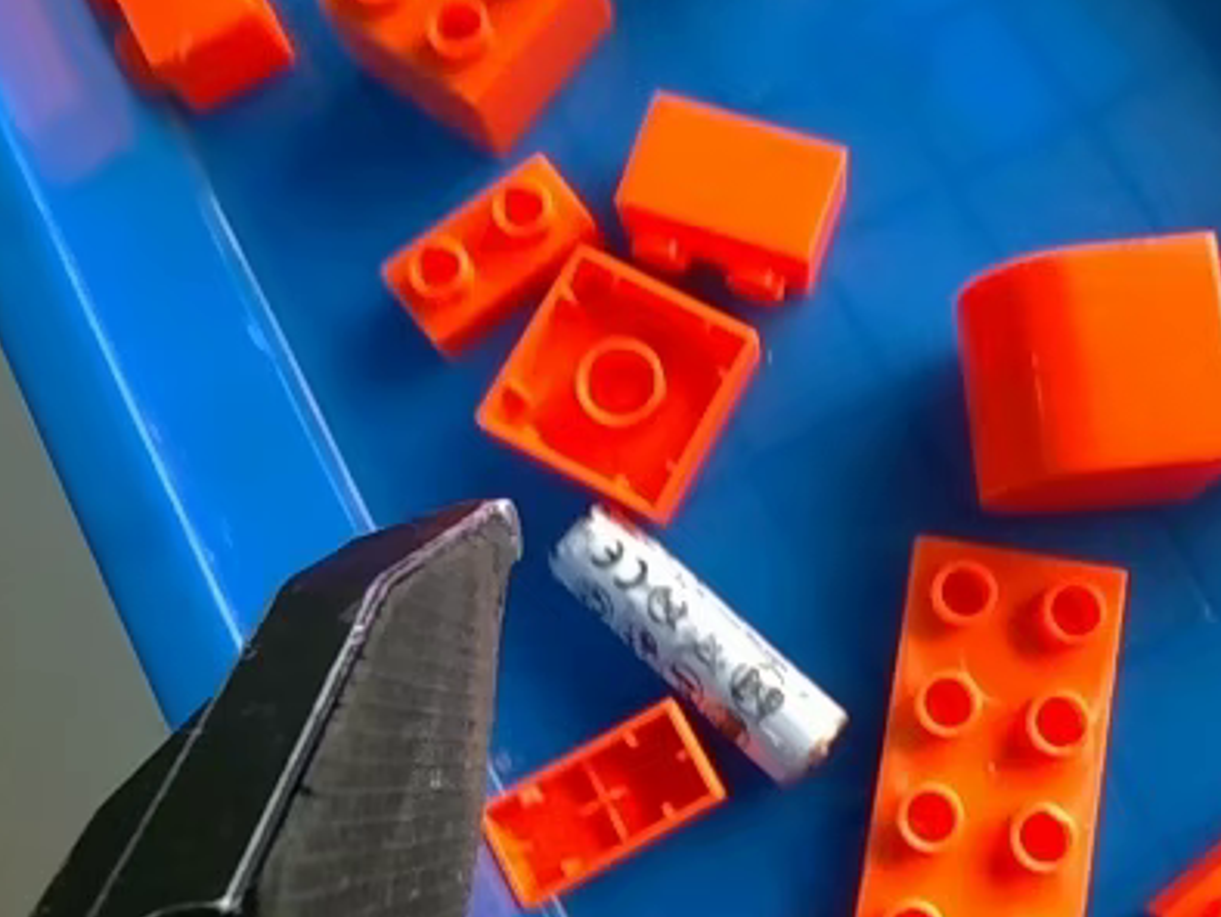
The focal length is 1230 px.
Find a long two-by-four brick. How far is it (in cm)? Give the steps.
Position in the image: (987, 769)
Edge pixels: (881, 759), (1102, 794)
Size in the image = sqrt((1102 - 881)**2 + (794 - 759)**2) = 224 px
True size ~ 3.0 cm
Distance from the camera = focal length * true size / size in the image = 1230 * 3.0 / 224 = 16.5 cm
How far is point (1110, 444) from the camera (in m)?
0.156
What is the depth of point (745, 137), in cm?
18.0
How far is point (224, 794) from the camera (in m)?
0.062
